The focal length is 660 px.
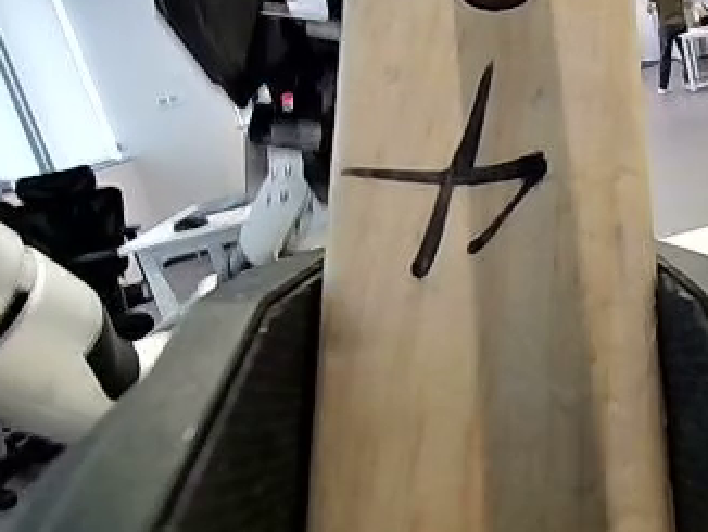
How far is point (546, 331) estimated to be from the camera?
0.264 feet

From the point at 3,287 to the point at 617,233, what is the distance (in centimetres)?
35.7

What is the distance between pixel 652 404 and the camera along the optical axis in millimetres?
76

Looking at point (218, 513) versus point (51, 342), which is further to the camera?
point (51, 342)

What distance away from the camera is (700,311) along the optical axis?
67mm

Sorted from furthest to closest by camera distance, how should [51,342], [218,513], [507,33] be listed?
[51,342]
[507,33]
[218,513]

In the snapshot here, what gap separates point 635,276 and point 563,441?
0.073 feet

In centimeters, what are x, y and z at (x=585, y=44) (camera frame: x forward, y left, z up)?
(8.3, -3.1, 3.0)

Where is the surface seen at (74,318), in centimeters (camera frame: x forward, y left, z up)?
(39.9, 14.9, -2.7)

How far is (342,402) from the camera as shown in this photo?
3.32 inches

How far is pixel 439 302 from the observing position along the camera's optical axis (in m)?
0.08

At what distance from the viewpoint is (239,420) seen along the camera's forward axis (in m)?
0.07

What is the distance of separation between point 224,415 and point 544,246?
1.68 inches

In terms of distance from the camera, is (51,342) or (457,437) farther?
(51,342)

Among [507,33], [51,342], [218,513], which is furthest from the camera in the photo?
[51,342]

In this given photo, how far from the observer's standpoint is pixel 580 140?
3.21 inches

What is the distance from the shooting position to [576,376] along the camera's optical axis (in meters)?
0.08

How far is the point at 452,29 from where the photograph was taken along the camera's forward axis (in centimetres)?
8.8

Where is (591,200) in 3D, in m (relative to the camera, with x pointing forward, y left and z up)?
(0.081, -0.030, 0.008)

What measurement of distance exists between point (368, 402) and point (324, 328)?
0.01 meters

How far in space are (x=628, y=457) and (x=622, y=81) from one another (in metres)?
0.05

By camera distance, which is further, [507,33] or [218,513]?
[507,33]
